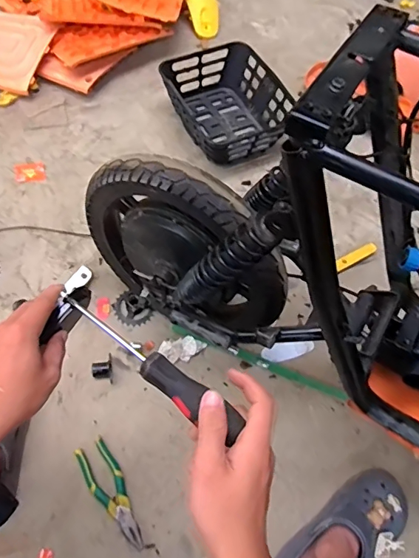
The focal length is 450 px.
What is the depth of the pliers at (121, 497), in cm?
79.8
